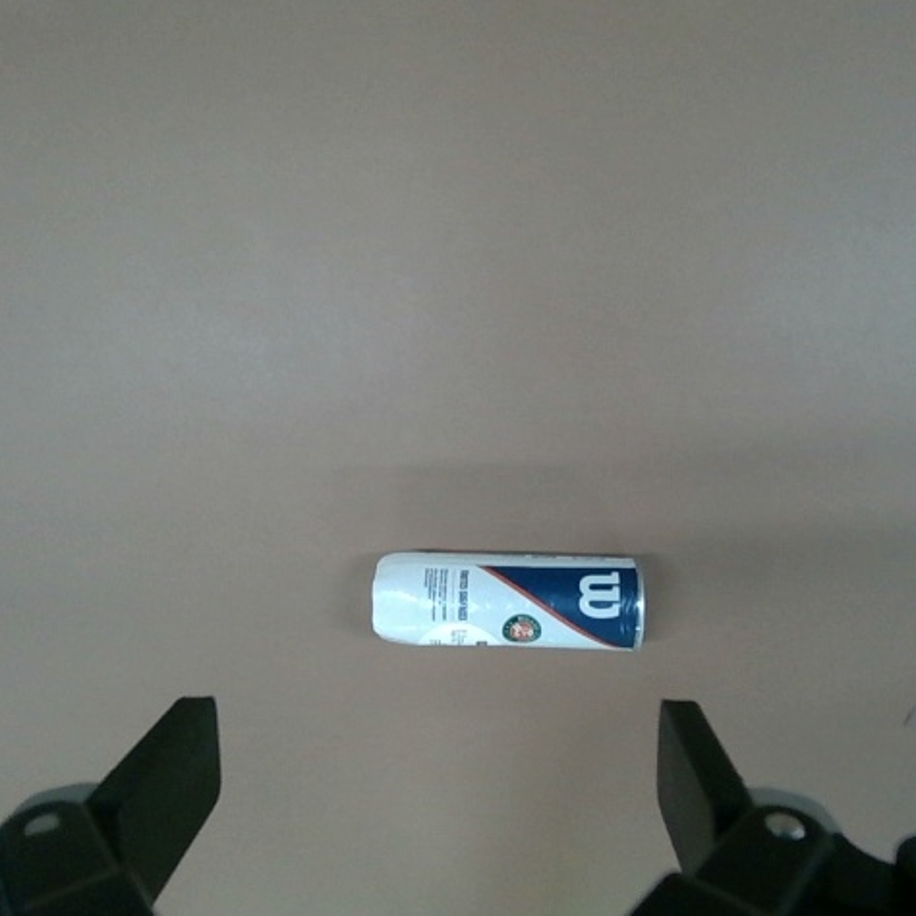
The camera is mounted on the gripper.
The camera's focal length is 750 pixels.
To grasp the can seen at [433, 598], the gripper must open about seven centimetres.
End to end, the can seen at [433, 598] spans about twenty-one centimetres.
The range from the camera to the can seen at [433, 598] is fifty-eight centimetres.
